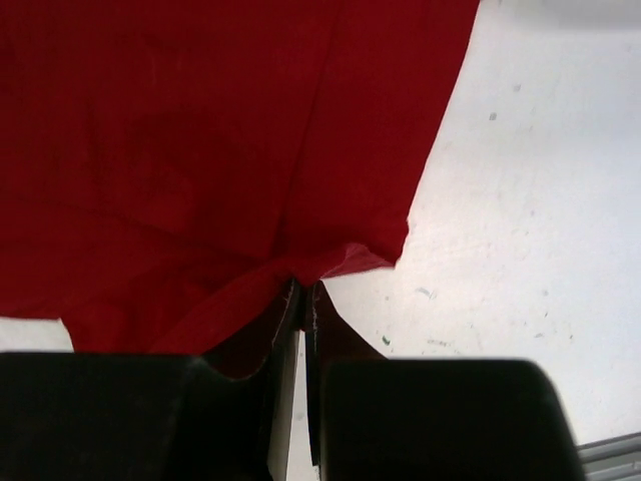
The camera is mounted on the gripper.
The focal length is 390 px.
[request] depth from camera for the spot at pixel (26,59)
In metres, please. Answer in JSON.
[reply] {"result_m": 0.190}
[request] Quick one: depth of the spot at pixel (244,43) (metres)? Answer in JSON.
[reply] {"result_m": 0.204}
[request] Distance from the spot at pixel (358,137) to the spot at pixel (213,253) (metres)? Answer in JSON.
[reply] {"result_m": 0.112}
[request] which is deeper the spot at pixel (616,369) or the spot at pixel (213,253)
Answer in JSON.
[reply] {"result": "spot at pixel (616,369)"}
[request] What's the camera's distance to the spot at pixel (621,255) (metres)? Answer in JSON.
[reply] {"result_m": 0.290}
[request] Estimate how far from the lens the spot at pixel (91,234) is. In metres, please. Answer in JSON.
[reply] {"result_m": 0.230}
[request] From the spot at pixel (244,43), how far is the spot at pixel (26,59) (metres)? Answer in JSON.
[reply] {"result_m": 0.106}
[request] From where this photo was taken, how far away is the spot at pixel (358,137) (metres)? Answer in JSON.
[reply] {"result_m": 0.232}
